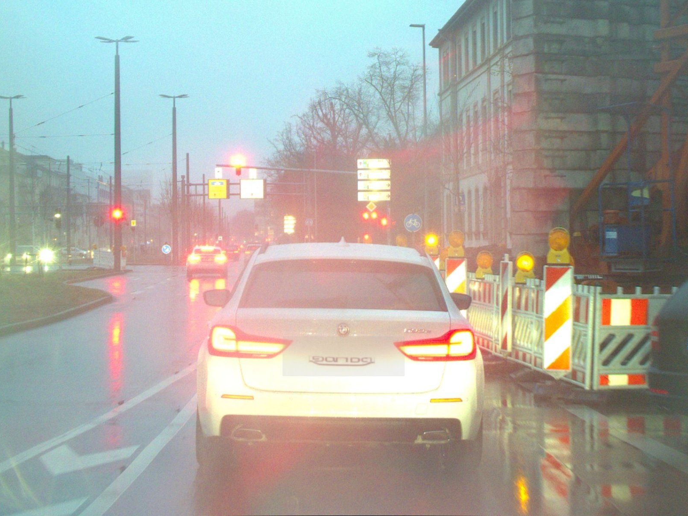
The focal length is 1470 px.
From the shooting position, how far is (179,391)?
823 centimetres

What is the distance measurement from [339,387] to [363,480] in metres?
0.53

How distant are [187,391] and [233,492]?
625 mm

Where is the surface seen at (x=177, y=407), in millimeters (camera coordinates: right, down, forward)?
(-928, 831, 8236)

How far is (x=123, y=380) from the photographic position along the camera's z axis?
27.1ft

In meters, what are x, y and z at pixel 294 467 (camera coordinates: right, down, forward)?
(-0.27, 1.16, 8.20)

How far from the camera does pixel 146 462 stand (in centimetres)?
816

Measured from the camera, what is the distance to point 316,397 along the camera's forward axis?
27.2 feet

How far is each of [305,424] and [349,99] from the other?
226 ft

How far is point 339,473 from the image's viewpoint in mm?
8328

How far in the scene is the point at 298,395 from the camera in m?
8.25

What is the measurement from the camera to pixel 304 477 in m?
8.22

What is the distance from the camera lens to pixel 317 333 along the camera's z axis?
8280mm

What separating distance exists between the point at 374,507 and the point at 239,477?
30.4 inches

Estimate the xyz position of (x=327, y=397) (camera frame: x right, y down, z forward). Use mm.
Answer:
(-95, 782, 8283)

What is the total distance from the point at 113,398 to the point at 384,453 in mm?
1538

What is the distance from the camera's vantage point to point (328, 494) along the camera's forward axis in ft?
27.1

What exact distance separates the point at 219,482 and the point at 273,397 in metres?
0.56
